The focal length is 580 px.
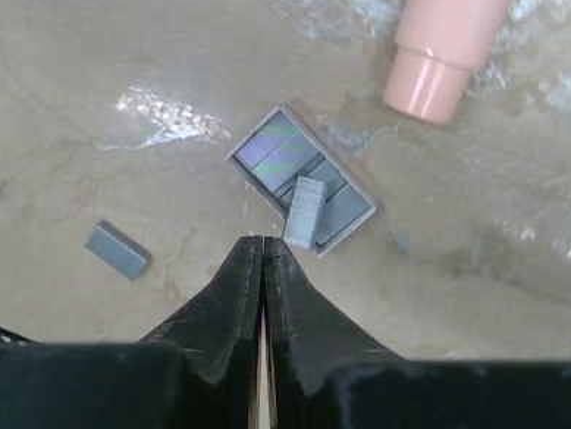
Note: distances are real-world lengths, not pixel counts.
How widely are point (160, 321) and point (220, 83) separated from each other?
11.0 centimetres

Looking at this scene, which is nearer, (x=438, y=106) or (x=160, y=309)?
(x=438, y=106)

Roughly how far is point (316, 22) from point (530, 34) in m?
0.08

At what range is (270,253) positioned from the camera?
5.13 inches

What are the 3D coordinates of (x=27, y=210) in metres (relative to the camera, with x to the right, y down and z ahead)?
(-0.115, -0.002, 0.254)

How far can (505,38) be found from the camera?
0.20 m

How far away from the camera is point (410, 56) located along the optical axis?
0.19m

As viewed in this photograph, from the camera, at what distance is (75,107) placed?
23.6 centimetres

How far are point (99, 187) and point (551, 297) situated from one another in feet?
0.62

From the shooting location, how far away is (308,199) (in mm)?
222

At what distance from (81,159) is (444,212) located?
0.495 feet

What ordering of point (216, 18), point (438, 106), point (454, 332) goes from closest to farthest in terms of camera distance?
point (438, 106)
point (216, 18)
point (454, 332)

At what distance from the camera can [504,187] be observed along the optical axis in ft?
0.72

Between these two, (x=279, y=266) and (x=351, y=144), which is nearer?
(x=279, y=266)

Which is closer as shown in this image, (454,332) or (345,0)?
(345,0)

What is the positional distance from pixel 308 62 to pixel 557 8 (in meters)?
0.09

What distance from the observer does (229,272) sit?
11.5 centimetres

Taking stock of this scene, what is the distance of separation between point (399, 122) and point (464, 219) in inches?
1.80

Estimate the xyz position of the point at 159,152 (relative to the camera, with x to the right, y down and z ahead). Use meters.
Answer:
(-0.052, -0.026, 0.236)

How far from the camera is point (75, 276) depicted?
0.853ft

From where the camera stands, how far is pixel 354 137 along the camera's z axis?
0.22m

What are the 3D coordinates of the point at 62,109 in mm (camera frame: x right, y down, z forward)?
(-94, -44, 237)

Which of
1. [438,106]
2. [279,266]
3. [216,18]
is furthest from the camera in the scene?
[216,18]
